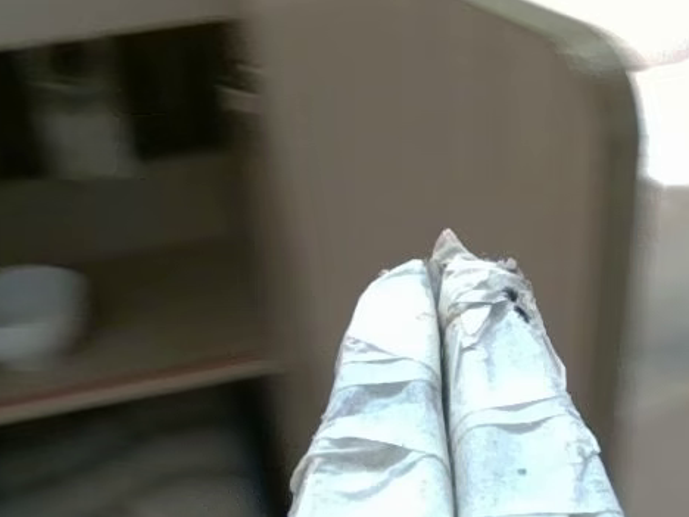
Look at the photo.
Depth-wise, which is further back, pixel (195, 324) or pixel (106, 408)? pixel (106, 408)
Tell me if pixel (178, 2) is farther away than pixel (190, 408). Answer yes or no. no
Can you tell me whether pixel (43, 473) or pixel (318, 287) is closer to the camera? pixel (318, 287)
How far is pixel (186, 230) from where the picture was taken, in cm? 105.9 cm
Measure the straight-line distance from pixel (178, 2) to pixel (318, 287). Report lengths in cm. 19.2 cm
